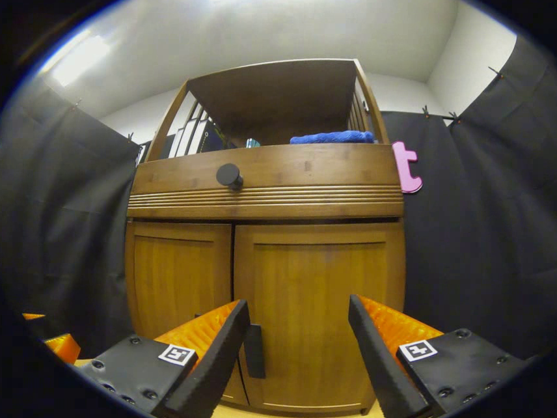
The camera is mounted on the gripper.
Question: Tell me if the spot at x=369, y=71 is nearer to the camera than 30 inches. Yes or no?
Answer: no

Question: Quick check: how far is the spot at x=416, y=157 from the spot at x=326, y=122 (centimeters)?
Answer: I'd say 58 centimeters.

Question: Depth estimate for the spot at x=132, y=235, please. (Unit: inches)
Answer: That's 17 inches.

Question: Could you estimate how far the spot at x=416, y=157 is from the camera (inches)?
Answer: Close to 38 inches.

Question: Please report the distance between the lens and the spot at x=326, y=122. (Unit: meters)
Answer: Close to 0.86 meters.

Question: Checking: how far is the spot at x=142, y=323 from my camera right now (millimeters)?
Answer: The camera is 375 millimeters from the spot at x=142, y=323.

